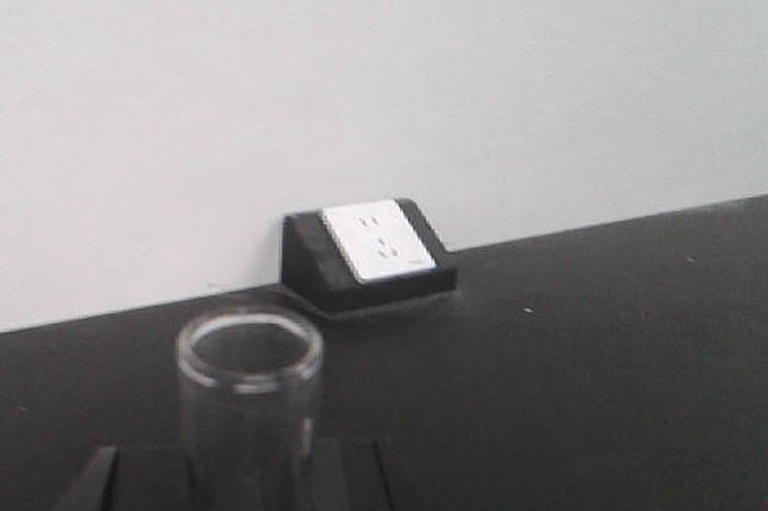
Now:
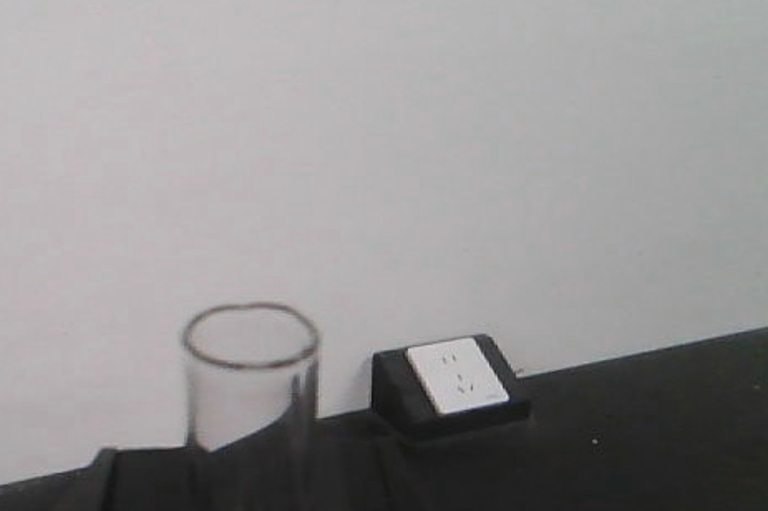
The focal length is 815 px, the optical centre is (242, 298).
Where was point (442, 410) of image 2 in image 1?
[361, 276]
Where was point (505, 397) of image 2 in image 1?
[430, 263]
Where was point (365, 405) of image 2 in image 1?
[275, 277]
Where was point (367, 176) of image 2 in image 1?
out of view
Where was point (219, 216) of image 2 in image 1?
[95, 29]
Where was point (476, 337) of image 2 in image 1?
[398, 200]
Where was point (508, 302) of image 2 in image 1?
[434, 164]
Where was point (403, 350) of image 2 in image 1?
[318, 212]
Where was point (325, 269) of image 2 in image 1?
[228, 109]
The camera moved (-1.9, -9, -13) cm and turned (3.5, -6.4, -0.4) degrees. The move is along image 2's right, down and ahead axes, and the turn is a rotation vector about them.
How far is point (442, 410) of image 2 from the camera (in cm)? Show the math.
Match in image 1: (361, 276)
Lens distortion: small
With the camera's turn undone = (361, 276) rotated by (-3.5, 6.4, 0.4) degrees = (456, 327)
Disparity in y = 327 - 410 = -83 px
Pixels from centre = 327 - 298 = 29 px
Depth = (focal length * move down - pixels from centre * move ahead) / disparity = (815 * (-9) - 29 * (-13)) / (-83) = (-7335 - (-377)) / (-83) = -6958 / (-83) = 83.8 cm
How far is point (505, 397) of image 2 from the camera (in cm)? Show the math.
Match in image 1: (430, 263)
Lens distortion: small
With the camera's turn undone = (430, 263) rotated by (-3.5, 6.4, 0.4) degrees = (529, 314)
Disparity in y = 314 - 397 = -83 px
Pixels from centre = 314 - 298 = 16 px
Depth = (focal length * move down - pixels from centre * move ahead) / disparity = (815 * (-9) - 16 * (-13)) / (-83) = (-7335 - (-208)) / (-83) = -7127 / (-83) = 85.9 cm
